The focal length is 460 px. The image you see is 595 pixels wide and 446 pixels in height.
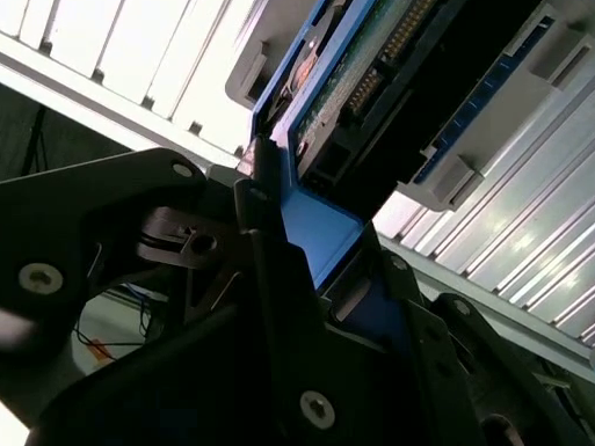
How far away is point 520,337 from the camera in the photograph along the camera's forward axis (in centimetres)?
47.7

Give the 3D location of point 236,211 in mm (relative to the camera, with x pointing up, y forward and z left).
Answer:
(3, 115, 16)

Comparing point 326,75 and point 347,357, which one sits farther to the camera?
point 326,75

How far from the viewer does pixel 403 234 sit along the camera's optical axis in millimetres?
409

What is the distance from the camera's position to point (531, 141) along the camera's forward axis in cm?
36.8

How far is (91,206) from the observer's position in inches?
3.28

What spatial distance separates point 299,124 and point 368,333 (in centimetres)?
7.8

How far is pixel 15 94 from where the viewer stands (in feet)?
3.523

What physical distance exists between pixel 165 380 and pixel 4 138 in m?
1.321

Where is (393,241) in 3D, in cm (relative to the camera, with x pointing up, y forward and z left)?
(-1.6, 41.2, -8.4)

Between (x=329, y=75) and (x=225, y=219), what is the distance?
0.066 meters

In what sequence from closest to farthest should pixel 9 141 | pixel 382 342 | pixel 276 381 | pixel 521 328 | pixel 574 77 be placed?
pixel 276 381, pixel 382 342, pixel 574 77, pixel 521 328, pixel 9 141

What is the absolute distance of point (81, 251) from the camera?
0.244 ft

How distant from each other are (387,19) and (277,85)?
12.3 cm

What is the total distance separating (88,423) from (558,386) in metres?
1.761

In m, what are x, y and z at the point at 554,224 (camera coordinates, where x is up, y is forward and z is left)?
(-0.001, 0.409, -0.223)

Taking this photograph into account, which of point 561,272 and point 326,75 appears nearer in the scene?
point 326,75

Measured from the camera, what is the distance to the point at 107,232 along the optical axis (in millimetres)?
91

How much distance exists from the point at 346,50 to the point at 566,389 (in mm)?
1730

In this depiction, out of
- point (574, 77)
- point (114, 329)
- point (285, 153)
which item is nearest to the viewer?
point (285, 153)

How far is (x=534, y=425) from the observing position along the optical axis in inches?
3.82

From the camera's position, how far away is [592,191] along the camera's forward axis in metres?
0.394

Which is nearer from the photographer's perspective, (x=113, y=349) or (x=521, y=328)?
(x=521, y=328)
